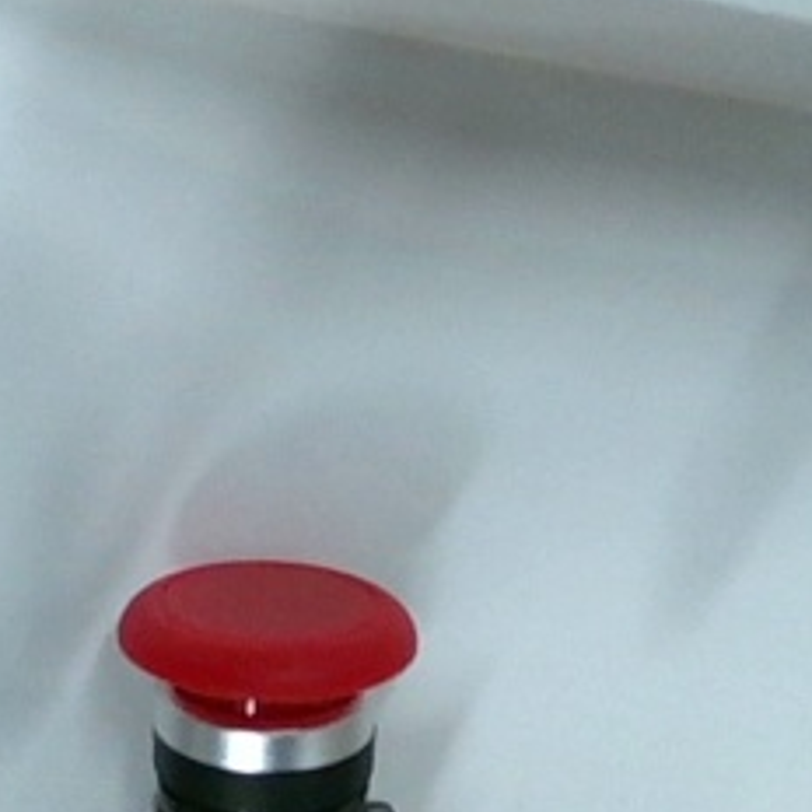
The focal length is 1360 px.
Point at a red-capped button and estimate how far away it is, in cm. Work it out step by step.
Position in the image: (257, 642)
Edges: (124, 644), (414, 644)
Span in pixels = 414 - 124 = 290 px
Real span ≈ 3.6 cm
Distance = focal length * real span / span in pixels = 1360 * 3.6 / 290 = 16.9 cm
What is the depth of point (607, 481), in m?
0.202
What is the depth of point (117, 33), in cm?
17.4
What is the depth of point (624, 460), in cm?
20.2
